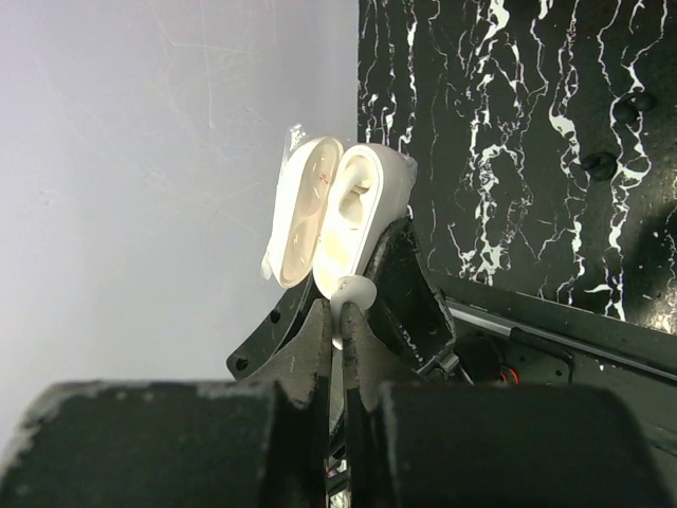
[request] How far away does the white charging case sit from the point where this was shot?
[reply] Depth: 155 mm.
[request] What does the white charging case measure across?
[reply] I'd estimate 42 mm.
